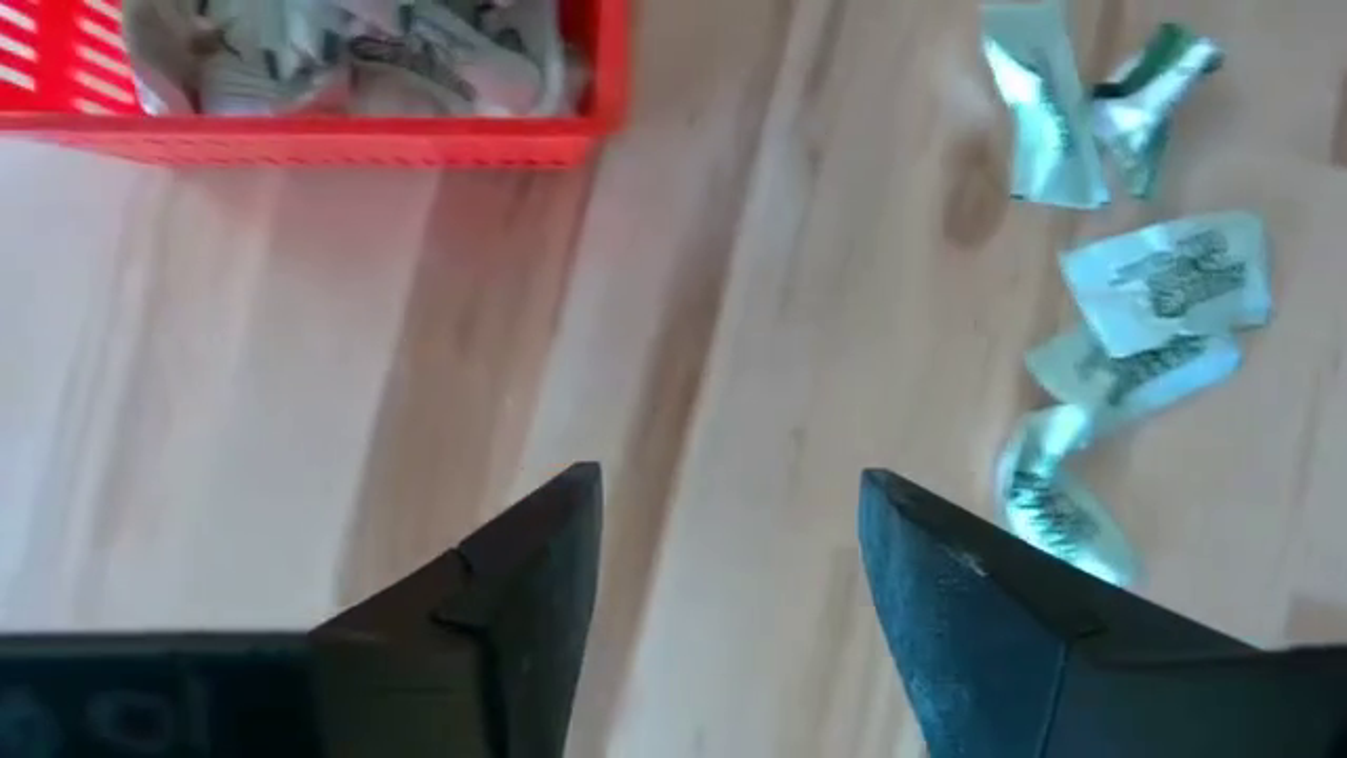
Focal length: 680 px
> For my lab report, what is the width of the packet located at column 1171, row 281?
The packet located at column 1171, row 281 is roughly 3.3 cm across.
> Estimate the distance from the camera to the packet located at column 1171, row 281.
The z-distance from the camera to the packet located at column 1171, row 281 is 19.6 cm.
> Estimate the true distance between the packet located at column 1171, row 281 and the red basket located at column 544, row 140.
Straight-line distance, the packet located at column 1171, row 281 to the red basket located at column 544, row 140: 18.1 cm.
